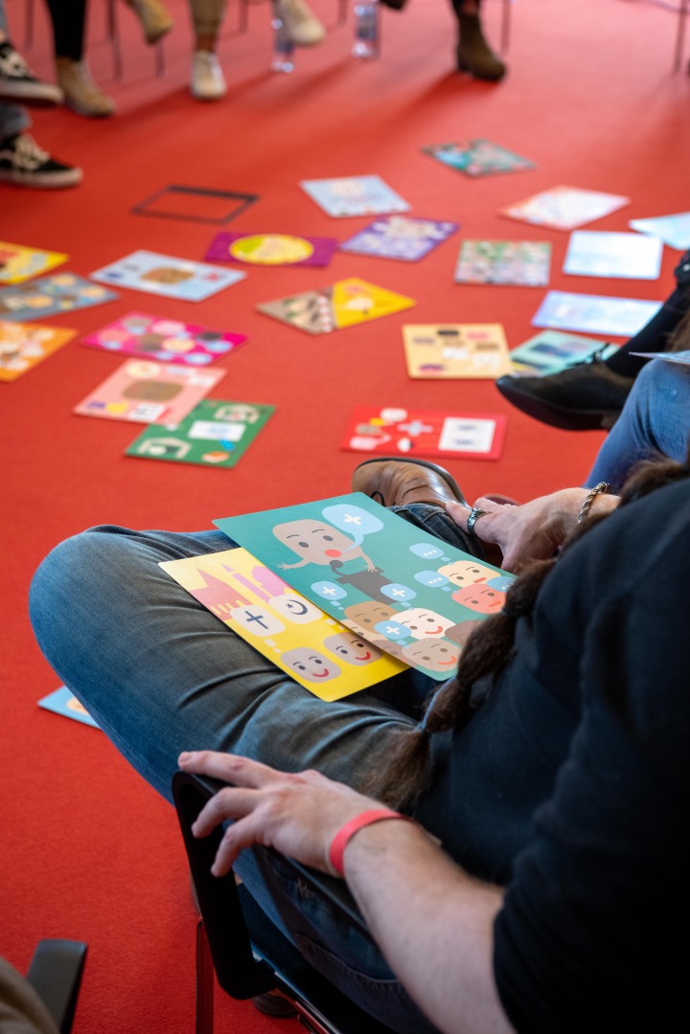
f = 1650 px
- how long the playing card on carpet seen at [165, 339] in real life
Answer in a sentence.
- My estimate is 1.0 ft.
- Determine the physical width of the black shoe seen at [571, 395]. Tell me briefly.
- 0.3 ft, roughly.
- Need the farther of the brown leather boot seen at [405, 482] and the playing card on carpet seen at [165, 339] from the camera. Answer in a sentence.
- The playing card on carpet sits farther back.
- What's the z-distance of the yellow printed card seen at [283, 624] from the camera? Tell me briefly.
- 5.4 ft from the camera.
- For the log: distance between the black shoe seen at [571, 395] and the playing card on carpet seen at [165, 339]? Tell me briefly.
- ~3.0 ft
